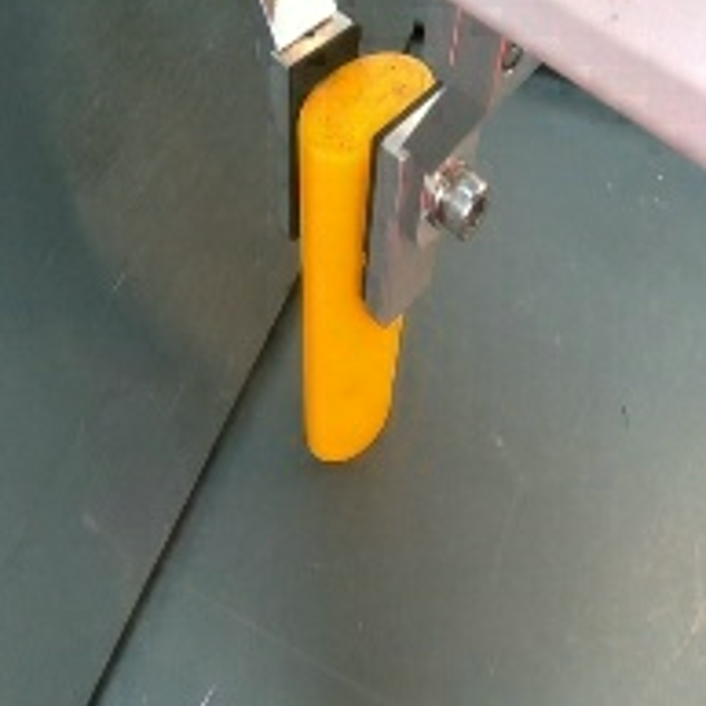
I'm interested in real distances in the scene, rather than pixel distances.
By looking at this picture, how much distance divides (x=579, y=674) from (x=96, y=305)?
0.165 metres

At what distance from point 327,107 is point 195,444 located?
0.323 ft

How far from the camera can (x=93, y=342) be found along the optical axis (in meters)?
0.168

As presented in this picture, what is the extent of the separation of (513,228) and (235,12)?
135 mm

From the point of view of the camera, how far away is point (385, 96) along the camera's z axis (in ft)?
0.435

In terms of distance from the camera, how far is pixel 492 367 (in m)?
0.220

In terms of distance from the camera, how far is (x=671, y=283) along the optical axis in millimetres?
240

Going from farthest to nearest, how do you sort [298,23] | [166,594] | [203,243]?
[203,243]
[166,594]
[298,23]

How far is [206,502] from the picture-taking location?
0.192 meters

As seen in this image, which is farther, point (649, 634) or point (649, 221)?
point (649, 221)

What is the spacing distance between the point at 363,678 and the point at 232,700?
3.9 centimetres

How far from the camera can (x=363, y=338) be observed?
159mm

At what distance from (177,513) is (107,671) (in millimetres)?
40

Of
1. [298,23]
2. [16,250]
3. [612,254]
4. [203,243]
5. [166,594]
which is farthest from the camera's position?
[612,254]

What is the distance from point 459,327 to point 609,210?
0.287 ft

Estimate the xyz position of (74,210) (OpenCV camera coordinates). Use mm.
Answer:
(-85, -33, 169)

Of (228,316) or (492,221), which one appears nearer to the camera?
(228,316)

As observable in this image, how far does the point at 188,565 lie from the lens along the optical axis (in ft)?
0.596

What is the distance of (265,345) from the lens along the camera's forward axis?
224 millimetres

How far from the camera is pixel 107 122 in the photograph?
0.181 meters

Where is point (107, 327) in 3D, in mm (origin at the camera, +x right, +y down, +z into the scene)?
(-76, -6, 172)

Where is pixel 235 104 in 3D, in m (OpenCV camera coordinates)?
(-0.045, -0.072, 0.219)

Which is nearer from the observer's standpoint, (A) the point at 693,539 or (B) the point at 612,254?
(A) the point at 693,539
